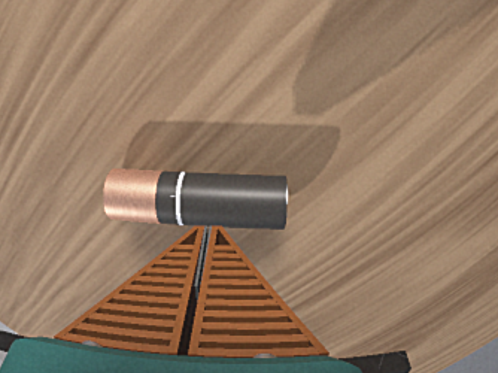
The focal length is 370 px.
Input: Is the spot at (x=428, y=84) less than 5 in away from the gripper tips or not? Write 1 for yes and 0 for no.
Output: 1
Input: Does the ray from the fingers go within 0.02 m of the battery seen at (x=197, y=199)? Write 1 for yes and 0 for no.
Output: 1
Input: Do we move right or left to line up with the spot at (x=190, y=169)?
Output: left
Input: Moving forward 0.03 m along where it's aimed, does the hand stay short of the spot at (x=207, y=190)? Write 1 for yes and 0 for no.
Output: 0
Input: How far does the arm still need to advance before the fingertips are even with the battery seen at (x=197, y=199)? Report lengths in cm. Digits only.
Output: 1.4
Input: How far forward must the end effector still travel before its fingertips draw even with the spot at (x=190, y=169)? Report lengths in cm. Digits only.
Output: 3.3
